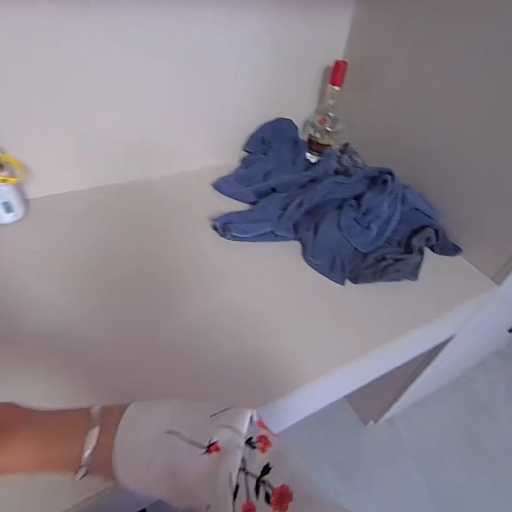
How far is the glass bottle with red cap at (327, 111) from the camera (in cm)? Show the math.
Edge pixels: (337, 59), (314, 163)
True size ~ 27.3 cm
Size in the image = sqrt((337 - 314)**2 + (163 - 59)**2) = 107 px
Focal length ~ 340 px
Distance from the camera = focal length * true size / size in the image = 340 * 27.3 / 107 = 86.7 cm
